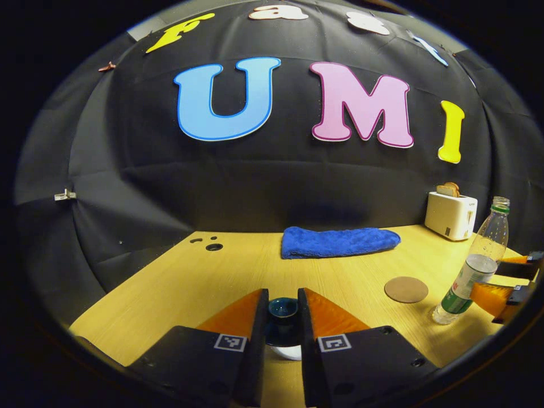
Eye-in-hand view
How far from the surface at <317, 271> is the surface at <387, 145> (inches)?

Close to 17.3 in.

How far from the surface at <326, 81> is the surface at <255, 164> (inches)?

Close to 13.7 in.

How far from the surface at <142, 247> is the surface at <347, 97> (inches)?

Close to 36.7 in.

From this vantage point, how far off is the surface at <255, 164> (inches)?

19.0 in from the camera.

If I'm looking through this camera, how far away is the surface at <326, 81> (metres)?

Maybe 0.373 m.

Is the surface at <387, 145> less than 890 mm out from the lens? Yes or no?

Yes

